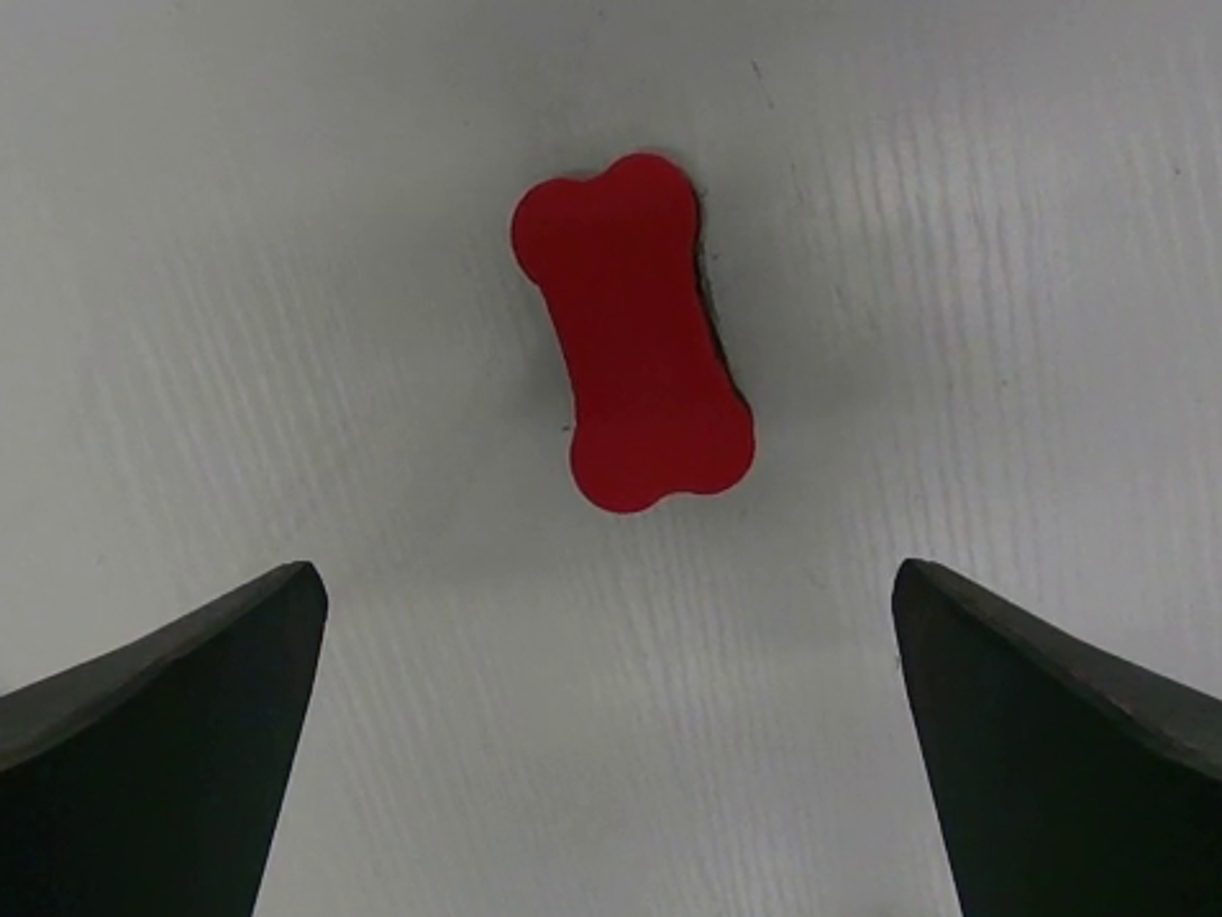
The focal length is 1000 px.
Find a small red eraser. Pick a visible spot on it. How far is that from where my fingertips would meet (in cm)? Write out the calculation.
Where the fingertips would meet: at (603, 593), depth ~ 14.9 cm
Small red eraser: at (605, 244), depth ~ 20.2 cm
Ahead = object depth - fingertip depth = 20.2 - 14.9 = 5.3 cm
Right of the fingertips ~ 0.0 cm
Down from the fingertips ~ -6.4 cm
Straight-line distance = sqrt(ahead**2 + right**2 + down**2) = sqrt(5.3**2 + 0.0**2 + (-6.4)**2) = 8.3 cm
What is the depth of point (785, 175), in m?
0.21
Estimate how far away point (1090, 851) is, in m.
0.09
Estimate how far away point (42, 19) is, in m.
0.22
